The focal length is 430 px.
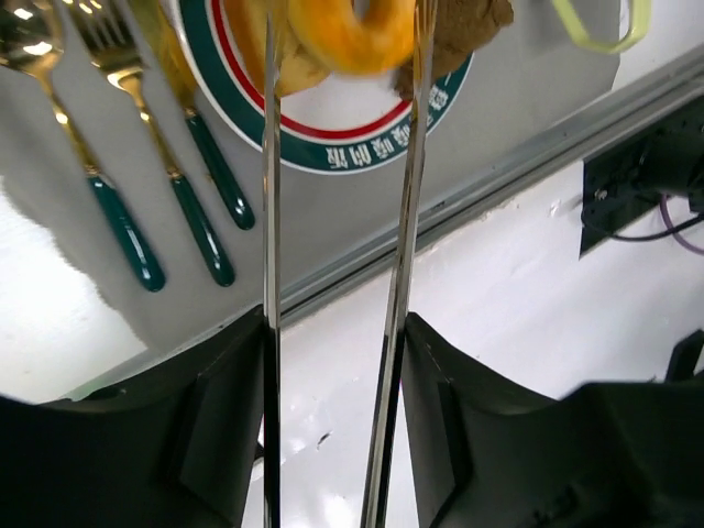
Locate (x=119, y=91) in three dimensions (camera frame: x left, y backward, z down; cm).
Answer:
(12.8, -23.6, -9.7)

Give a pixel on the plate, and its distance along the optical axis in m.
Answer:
(352, 116), 0.297 m

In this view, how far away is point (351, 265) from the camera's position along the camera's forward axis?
0.361 meters

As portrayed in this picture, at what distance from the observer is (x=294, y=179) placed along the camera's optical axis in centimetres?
30.2

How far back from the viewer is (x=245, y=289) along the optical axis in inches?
12.63

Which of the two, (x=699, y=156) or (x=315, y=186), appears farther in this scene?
(x=699, y=156)

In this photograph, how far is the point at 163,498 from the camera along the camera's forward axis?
6.9 cm

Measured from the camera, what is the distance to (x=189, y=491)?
2.99 inches

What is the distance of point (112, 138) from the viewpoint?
0.244m

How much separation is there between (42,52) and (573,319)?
585mm

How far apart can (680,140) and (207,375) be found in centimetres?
53.8

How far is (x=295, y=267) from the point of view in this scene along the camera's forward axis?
1.089 ft

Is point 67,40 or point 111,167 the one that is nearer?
point 67,40

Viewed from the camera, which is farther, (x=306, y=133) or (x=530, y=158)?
(x=530, y=158)

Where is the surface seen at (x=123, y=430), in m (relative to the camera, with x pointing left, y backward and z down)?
(0.029, -0.055, 0.021)

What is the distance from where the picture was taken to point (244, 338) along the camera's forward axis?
0.372 ft

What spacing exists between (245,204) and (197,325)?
0.317 feet

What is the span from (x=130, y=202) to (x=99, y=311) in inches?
3.16
